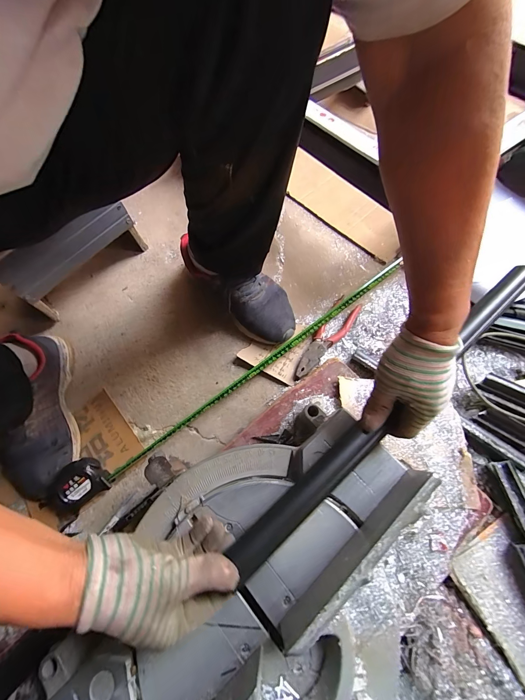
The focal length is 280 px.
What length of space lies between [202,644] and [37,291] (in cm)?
58.2

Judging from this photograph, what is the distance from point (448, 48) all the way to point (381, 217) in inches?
17.97

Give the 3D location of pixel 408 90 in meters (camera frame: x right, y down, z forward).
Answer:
(0.114, -0.203, 0.222)

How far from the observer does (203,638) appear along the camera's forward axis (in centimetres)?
30.7

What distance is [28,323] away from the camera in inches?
23.17

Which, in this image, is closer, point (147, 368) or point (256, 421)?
point (256, 421)

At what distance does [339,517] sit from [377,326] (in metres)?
0.350

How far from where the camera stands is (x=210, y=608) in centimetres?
27.3

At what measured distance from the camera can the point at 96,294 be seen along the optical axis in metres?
0.617

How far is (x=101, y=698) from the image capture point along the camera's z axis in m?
0.292

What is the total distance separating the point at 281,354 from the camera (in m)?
0.528

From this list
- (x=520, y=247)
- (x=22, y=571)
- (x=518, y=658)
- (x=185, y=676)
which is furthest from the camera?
(x=520, y=247)

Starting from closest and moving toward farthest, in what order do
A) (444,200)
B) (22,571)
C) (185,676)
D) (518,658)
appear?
(22,571) < (444,200) < (185,676) < (518,658)

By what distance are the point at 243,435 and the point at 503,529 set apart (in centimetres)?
39.9

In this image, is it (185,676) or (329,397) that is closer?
(185,676)

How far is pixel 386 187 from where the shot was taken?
0.274 m

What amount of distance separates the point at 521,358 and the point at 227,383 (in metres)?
0.533

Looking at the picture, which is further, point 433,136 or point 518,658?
point 518,658

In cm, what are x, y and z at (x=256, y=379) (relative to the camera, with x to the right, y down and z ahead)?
(-1.2, 5.4, 52.1)

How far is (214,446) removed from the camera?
0.484 metres

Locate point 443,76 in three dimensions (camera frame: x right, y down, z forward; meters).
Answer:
(0.129, -0.196, 0.203)

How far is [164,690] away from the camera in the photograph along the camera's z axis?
0.294m

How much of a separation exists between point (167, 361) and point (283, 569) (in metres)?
0.384
